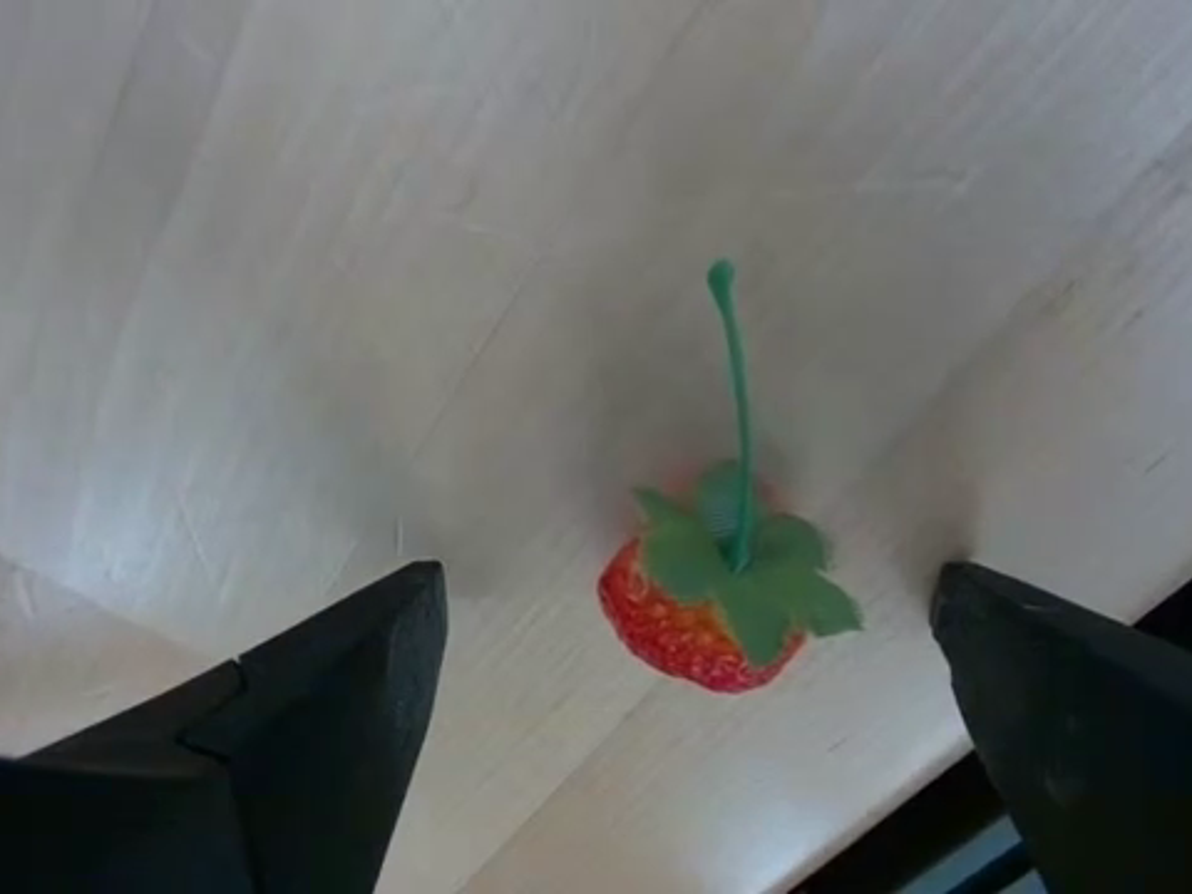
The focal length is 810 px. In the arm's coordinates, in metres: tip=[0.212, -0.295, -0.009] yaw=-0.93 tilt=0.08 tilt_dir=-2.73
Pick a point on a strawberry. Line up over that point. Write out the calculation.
Strawberry: pixel (718, 597)
Going straight down, the gripper lands at: (669, 595)
Offset right in the picture ~ 0.005 m
Offset up in the picture ~ 0.009 m
Picture right, in the arm's axes = (cos(yaw), sin(yaw)) = (cos(-0.93), sin(-0.93)) = (0.598, -0.802)
Picture up, in the arm's axes = (-sin(yaw), cos(yaw)) = (0.802, 0.598)
Move = offset right * picture right + offset up * picture up = 0.005 * (0.598, -0.802) + 0.009 * (0.802, 0.598) = (0.010, 0.001) m
Goal = tip + move = (0.212, -0.295) + (0.010, 0.001) = (0.222, -0.294) m
Length of the move = sqrt(0.010**2 + 0.001**2) = 0.010 m
Lined up before the move (within 0.02 m)? 0.010 < 0.02, so yes
